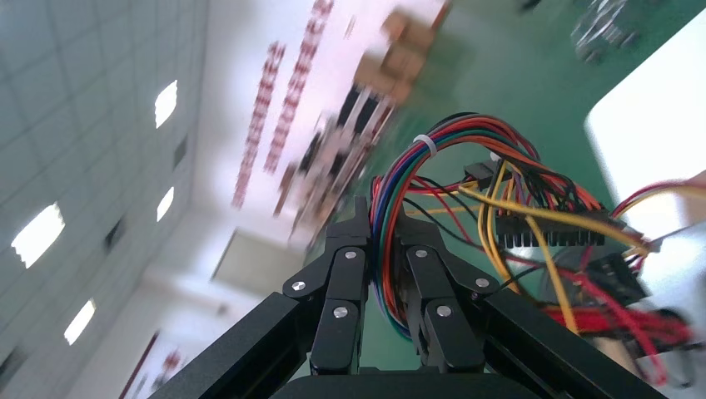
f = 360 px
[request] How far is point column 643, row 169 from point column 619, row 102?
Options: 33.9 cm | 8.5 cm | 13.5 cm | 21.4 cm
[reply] 21.4 cm
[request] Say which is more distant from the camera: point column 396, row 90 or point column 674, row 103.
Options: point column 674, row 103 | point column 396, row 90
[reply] point column 396, row 90
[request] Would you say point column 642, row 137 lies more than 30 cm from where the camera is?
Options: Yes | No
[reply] Yes
